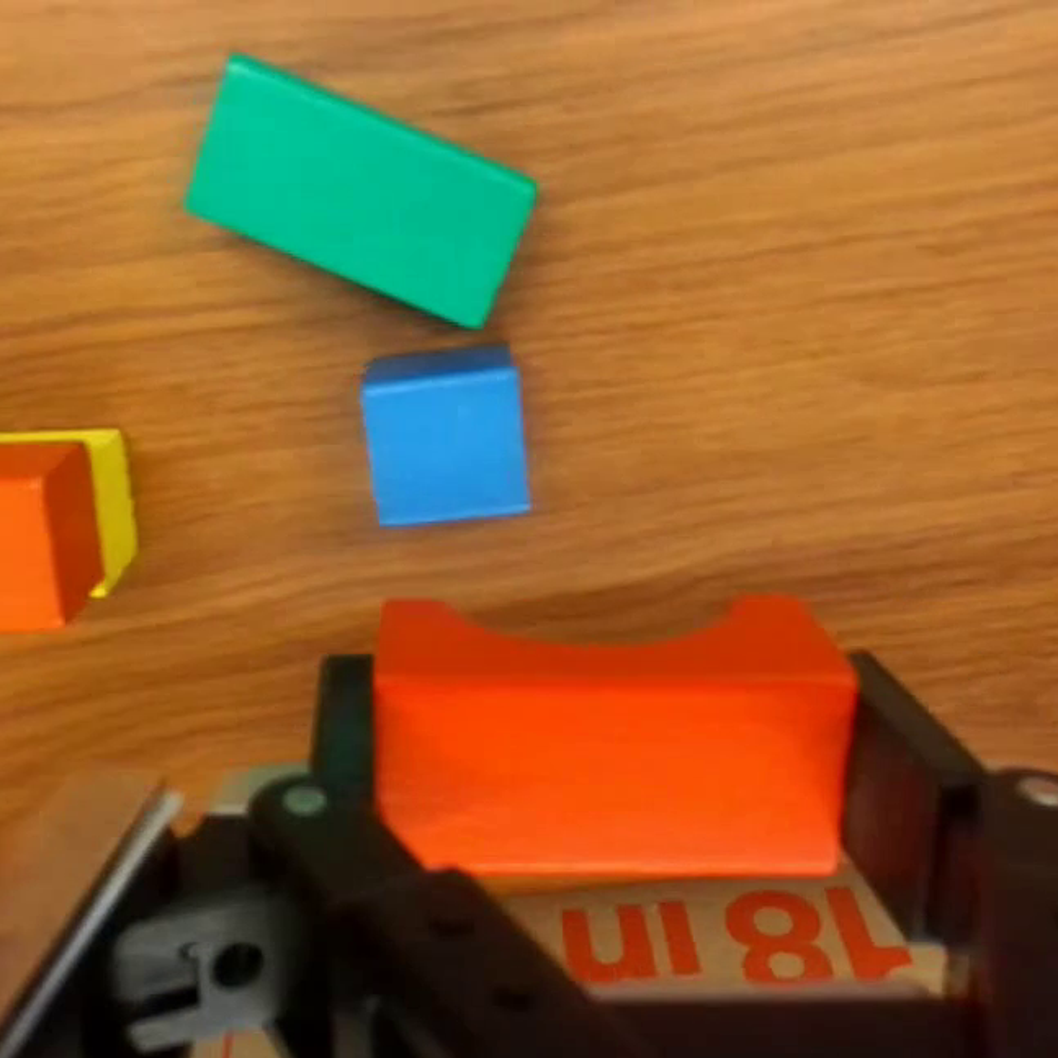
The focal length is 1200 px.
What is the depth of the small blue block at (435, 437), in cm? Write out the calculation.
Physical span: about 3.1 cm
Edge pixels: (367, 445), (523, 428)
Span in the image = sqrt((523 - 367)^2 + (445 - 428)^2) = 157 px
Depth = focal length * physical span / span in the image = 1200 * 3.1 / 157 = 23.7 cm
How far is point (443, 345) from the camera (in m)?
0.257
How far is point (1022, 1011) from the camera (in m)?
0.084
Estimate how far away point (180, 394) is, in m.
0.263
